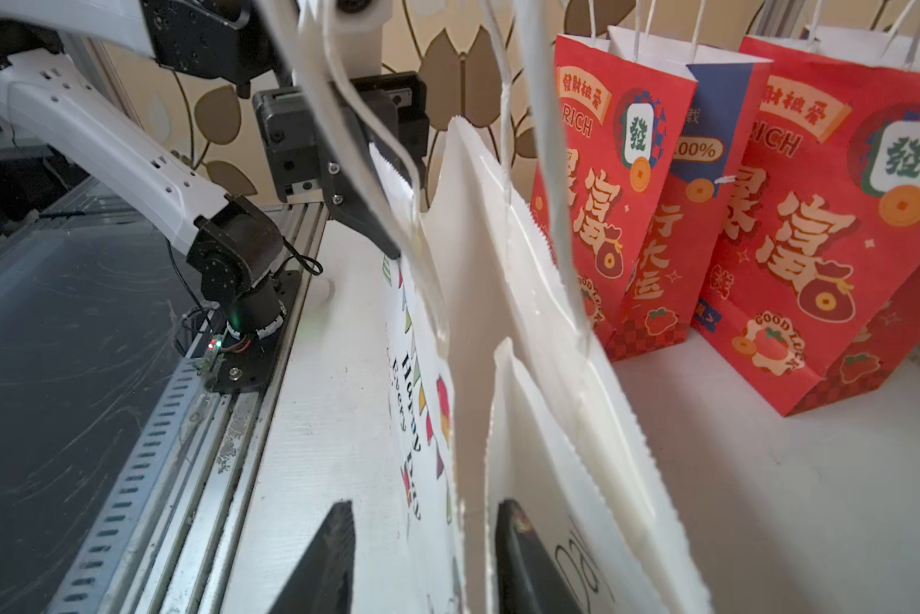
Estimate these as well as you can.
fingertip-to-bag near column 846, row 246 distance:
40 centimeters
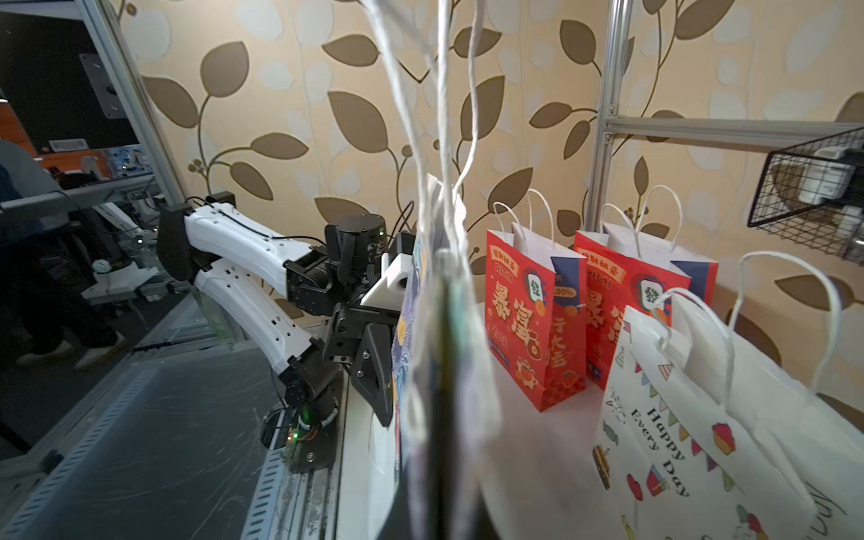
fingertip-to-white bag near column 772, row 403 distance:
30 centimeters
